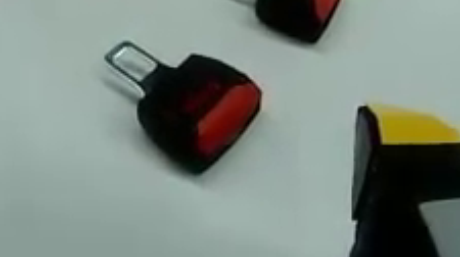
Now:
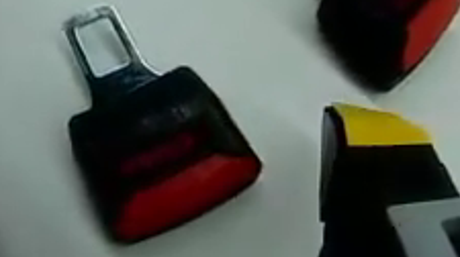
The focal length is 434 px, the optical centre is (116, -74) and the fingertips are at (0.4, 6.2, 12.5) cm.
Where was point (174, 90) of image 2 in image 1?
[193, 67]
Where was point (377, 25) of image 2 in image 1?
out of view
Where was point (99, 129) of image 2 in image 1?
[158, 97]
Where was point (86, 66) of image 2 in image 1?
[129, 77]
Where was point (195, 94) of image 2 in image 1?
[207, 64]
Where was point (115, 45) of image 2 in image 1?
[143, 58]
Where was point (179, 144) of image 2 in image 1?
[212, 89]
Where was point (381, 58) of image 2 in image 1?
[303, 22]
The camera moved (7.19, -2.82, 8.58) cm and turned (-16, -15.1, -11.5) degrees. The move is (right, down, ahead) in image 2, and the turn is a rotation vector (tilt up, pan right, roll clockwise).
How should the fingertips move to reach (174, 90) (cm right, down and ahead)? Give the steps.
Same point in image 1: (193, 67)
Lens distortion: large, but it mostly cancels out here
With the camera's turn undone = (193, 67) rotated by (16, 15.1, 11.5) degrees = (292, -29)
Parallax in y = -29 - 90 = -119 px
Pixels from centre = -29 - (-74) = 45 px
Depth = (focal length * move down - pixels from centre * move ahead) / parallax = (434 * (-2.82) - 45 * 8.58) / (-119) = (-1223.88 - 386.1) / (-119) = -1609.98 / (-119) = 13.5 cm
Right of the camera ≈ 1.9 cm
Down from the camera ≈ 5.5 cm
From the fingertips = (right, down, depth) - fingertips = (1.9, 5.5, 13.5) - (0.4, 6.2, 12.5) = (1.5, -0.7, 1.0) cm
Between the fingers? maybe
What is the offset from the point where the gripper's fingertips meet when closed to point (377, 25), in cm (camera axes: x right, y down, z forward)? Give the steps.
Same point in image 1: out of view, so can't triangulate
Estimated depth ≈ 13.8 cm
Right of the camera ≈ 9.8 cm
Down from the camera ≈ 3.7 cm
From the fingertips = (right, down, depth) - fingertips = (9.8, 3.7, 13.8) - (0.4, 6.2, 12.5) = (9.4, -2.5, 1.3) cm
Between the fingers? no
